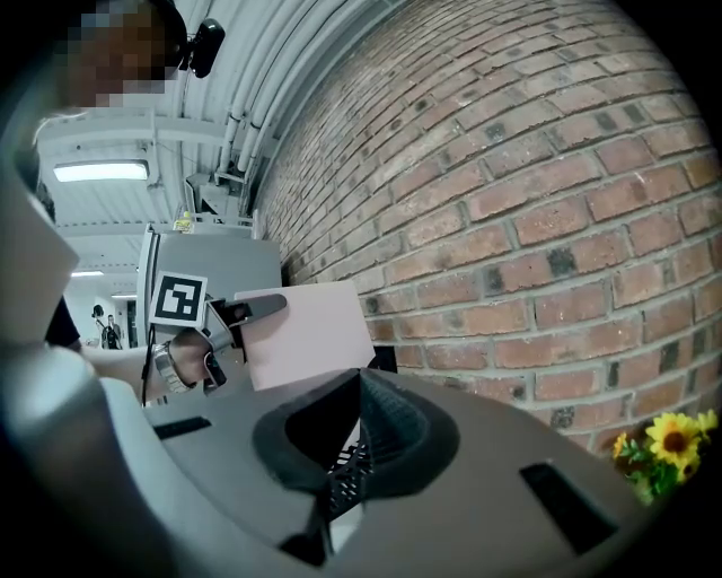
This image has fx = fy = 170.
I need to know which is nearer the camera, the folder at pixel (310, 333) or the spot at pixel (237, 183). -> The folder at pixel (310, 333).
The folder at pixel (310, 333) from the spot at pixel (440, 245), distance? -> 10.7 inches.
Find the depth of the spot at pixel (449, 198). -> 10.2 inches.
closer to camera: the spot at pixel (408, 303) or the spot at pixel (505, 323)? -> The spot at pixel (505, 323).
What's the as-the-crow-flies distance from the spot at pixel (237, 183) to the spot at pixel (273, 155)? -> 20.4 inches.
